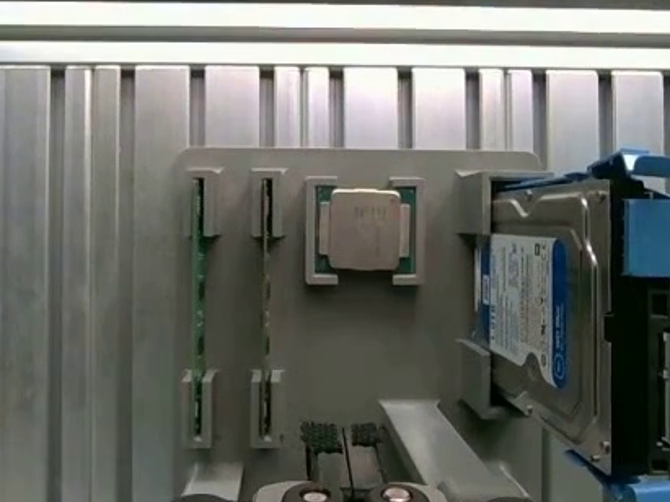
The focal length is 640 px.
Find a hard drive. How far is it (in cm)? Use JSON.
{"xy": [574, 328], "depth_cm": 23.9}
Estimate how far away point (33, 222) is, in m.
0.36
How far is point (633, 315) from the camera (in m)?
0.22
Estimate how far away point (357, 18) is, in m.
0.37
